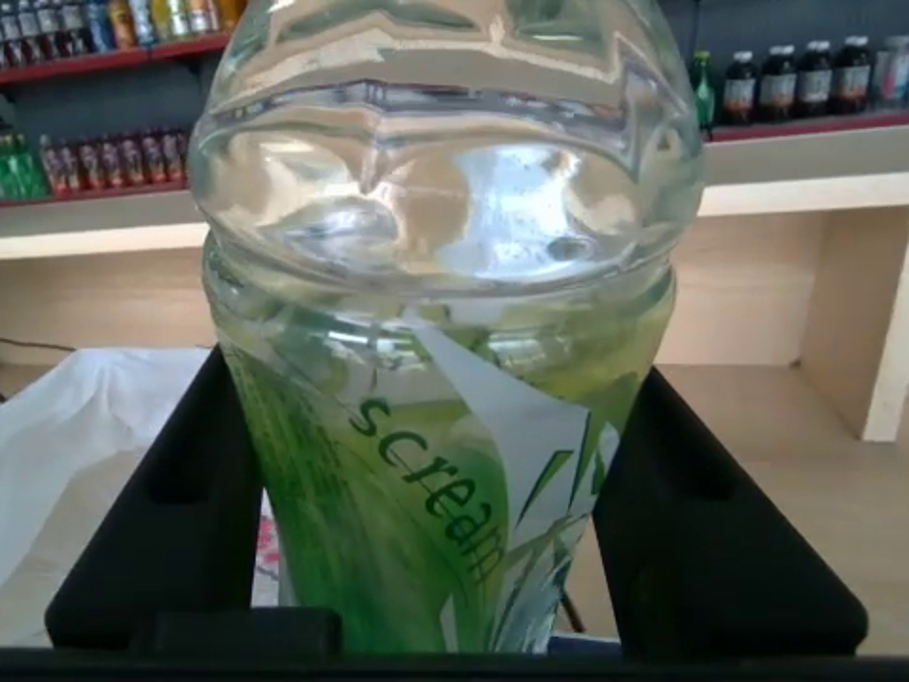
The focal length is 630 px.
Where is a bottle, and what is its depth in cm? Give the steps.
Pixel: (741, 74)
Edge pixels: (736, 123), (745, 51)
Apparent span = √((745 - 736)² + (123 - 51)²) = 73 px
Physical span ≈ 18.3 cm
Depth = focal length × physical span / apparent span = 630 × 18.3 / 73 = 157.9 cm
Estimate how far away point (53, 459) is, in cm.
41.0
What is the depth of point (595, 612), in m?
0.32
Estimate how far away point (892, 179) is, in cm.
33.8
